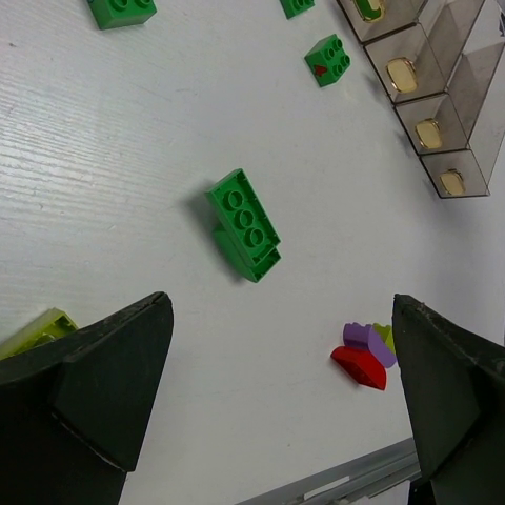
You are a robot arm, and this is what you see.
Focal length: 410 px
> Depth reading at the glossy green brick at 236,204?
29.2 cm
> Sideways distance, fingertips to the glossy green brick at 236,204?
left by 3.7 cm
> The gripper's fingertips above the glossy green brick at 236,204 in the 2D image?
no
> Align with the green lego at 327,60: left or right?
right
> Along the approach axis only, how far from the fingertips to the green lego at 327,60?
28.7 cm
